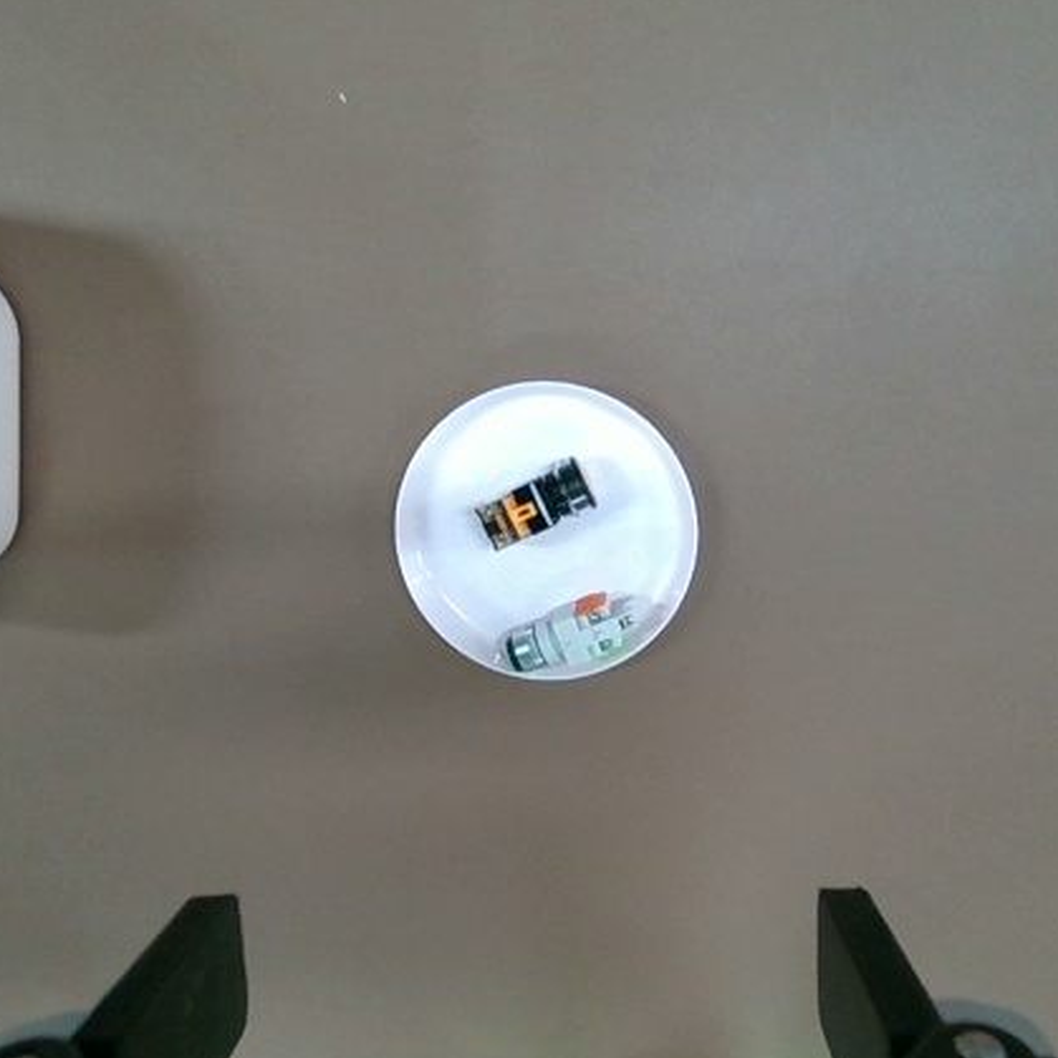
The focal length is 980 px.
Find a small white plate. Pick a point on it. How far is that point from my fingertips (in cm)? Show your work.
Where the fingertips would meet: pixel (530, 910), depth ≈ 16.4 cm
Small white plate: pixel (635, 544), depth ≈ 60.0 cm
Ahead = object depth - fingertip depth = 60.0 - 16.4 = 43.6 cm
Right of the fingertips ≈ 3.5 cm
Down from the fingertips ≈ -6.6 cm
Total distance = √(ahead² + right² + down²) = √(43.6² + 3.5² + (-6.6)²) = 44.2 cm
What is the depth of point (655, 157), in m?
0.561
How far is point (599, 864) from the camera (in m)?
0.655
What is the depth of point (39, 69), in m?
0.572
